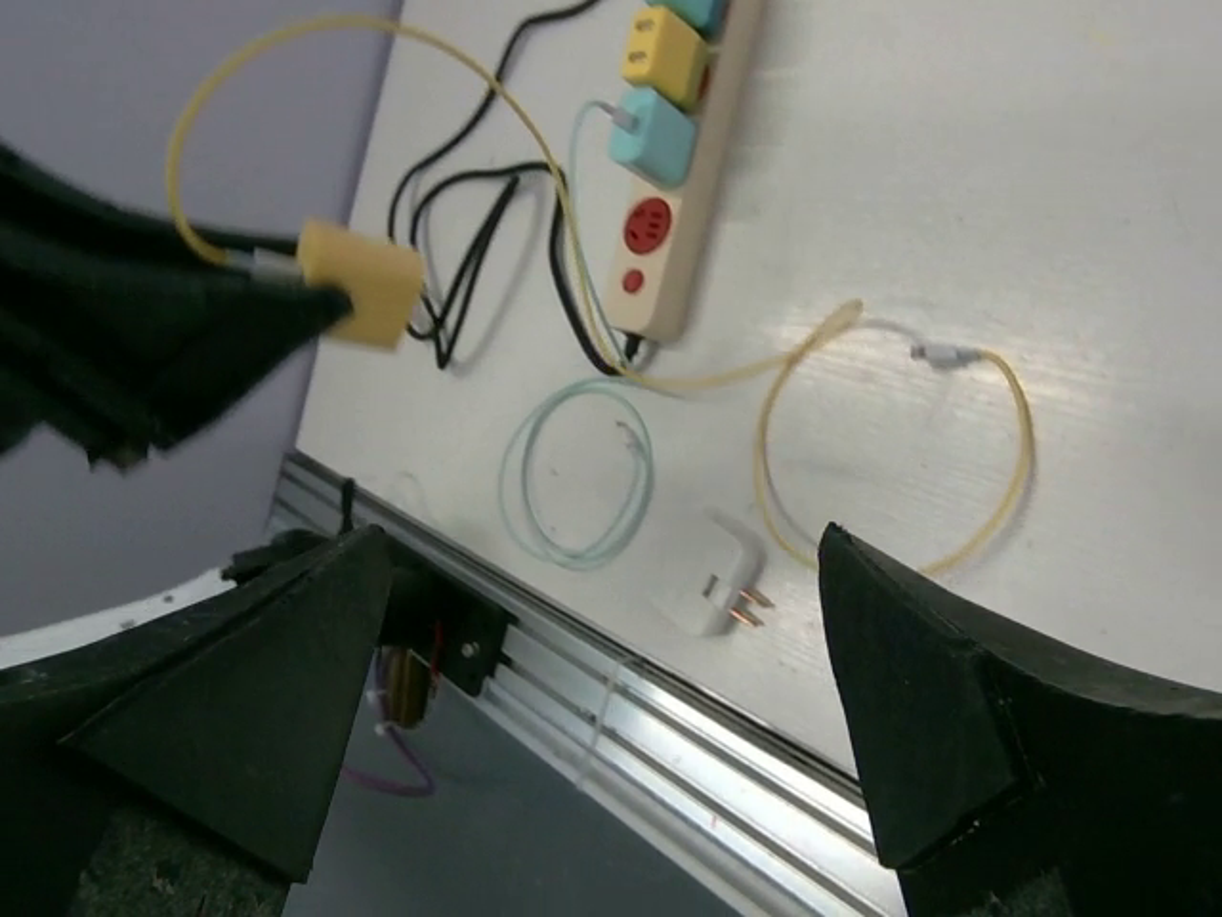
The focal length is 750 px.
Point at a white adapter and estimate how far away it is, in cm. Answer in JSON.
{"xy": [715, 564], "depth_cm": 42.5}
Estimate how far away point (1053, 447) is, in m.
0.335
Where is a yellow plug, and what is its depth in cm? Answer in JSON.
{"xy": [669, 52], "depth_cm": 42.0}
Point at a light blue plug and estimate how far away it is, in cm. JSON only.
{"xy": [659, 144], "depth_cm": 43.1}
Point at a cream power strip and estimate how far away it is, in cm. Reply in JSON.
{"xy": [659, 247], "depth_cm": 46.2}
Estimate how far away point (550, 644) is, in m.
0.520
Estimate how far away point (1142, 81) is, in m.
0.328
